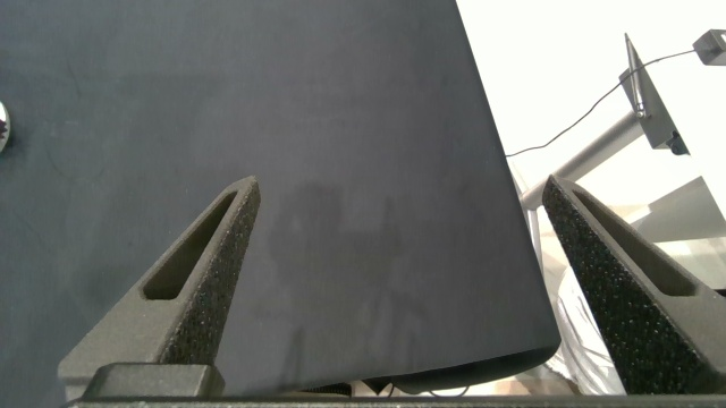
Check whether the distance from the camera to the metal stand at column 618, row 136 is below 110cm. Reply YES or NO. YES.
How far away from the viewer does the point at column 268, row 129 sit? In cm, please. 40.4cm.
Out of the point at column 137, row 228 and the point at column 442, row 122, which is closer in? The point at column 137, row 228 is nearer the lens.
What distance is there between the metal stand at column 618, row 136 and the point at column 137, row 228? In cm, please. They're about 71.9cm apart.
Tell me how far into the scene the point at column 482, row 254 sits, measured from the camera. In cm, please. Estimated at 37.8cm.
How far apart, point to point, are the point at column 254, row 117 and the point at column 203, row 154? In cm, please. Around 6.8cm, point to point.
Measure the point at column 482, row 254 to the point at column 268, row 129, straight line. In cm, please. It comes to 26.5cm.
